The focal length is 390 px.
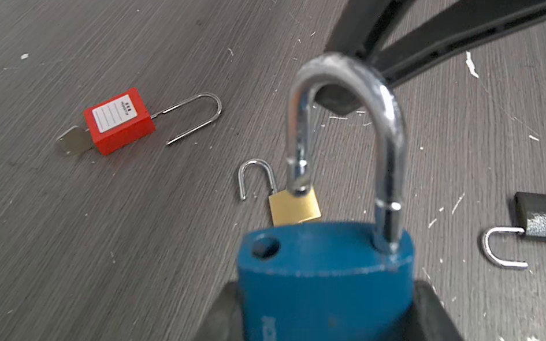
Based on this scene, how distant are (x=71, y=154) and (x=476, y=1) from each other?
0.35 m

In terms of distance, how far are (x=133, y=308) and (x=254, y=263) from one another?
0.23 m

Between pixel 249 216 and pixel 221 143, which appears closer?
pixel 249 216

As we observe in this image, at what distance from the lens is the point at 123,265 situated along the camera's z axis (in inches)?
12.08

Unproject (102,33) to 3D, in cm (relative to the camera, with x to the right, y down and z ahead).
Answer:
(-18.7, -14.5, 43.6)

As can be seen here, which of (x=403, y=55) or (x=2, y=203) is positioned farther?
(x=2, y=203)

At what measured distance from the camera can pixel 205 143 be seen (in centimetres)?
35.0

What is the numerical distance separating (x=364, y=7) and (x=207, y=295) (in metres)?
0.25

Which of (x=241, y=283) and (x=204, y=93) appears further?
(x=204, y=93)

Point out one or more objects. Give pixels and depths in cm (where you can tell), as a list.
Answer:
- dark padlock (541, 217): 27.2 cm
- glossy chromed metal shackle (394, 138): 7.5 cm
- paper label (113, 116): 34.8 cm
- brass padlock (294, 209)
- blue padlock (325, 312): 8.5 cm

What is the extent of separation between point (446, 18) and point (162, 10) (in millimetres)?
422

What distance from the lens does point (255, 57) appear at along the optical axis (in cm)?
39.5

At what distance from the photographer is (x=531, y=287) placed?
26.5 centimetres

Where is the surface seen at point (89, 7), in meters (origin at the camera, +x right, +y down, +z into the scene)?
(-0.216, -0.182, 0.462)

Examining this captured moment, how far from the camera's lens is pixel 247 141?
34.6 centimetres

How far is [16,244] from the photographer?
1.065 feet

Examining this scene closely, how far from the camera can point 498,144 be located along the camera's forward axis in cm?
31.7

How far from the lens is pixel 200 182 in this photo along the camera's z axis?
331mm
